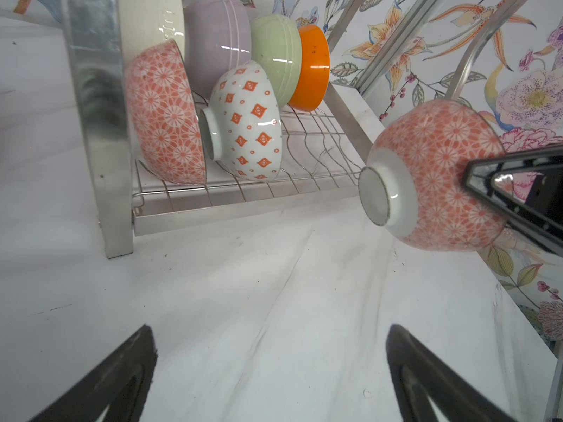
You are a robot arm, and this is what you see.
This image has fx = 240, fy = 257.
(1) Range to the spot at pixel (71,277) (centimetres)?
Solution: The depth is 18.7cm.
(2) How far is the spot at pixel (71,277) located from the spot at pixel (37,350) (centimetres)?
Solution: 4.8cm
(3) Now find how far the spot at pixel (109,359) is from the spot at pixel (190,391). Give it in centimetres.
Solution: Best guess: 14.9cm.
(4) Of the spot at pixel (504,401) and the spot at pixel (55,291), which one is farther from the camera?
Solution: the spot at pixel (504,401)
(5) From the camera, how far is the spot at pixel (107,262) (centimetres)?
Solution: About 20.3cm from the camera.
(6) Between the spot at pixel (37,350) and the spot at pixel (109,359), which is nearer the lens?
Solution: It looks like the spot at pixel (109,359) is nearer.
